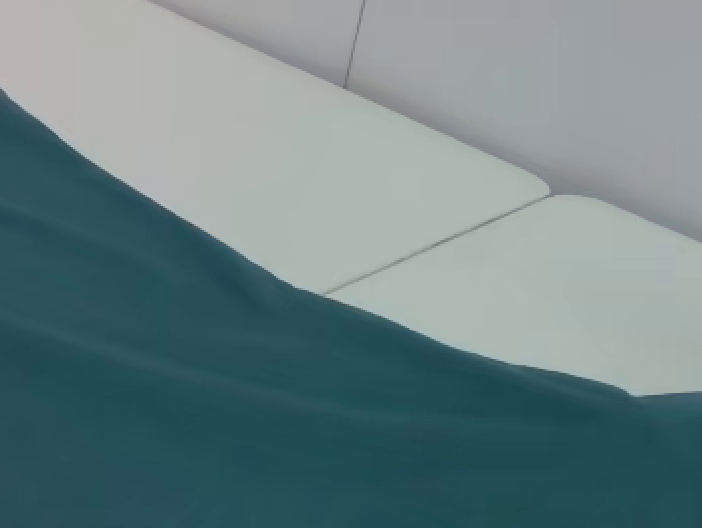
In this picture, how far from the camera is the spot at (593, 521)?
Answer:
44.8 centimeters
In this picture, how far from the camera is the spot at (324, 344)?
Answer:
52.9 centimeters
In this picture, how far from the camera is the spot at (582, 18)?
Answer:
78.4 centimeters
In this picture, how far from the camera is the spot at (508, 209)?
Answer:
75.1 centimeters
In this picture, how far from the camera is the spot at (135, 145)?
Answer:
70.6 centimeters
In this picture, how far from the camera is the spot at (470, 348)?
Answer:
57.3 centimeters
